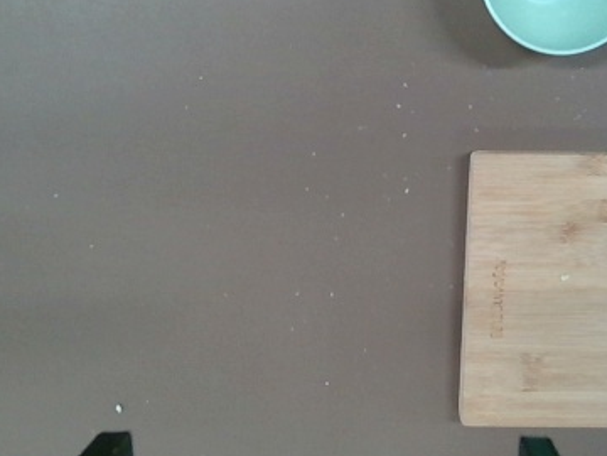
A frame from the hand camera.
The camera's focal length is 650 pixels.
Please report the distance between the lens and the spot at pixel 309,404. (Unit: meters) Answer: about 0.586 m
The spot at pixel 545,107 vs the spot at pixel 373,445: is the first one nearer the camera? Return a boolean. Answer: true
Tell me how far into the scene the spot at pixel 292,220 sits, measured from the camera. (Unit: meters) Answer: about 0.544 m
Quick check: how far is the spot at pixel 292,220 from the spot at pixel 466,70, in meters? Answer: about 0.185 m
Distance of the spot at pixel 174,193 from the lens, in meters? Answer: about 0.550 m
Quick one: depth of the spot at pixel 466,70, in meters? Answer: about 0.497 m
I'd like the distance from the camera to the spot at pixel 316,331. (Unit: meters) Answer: about 0.567 m
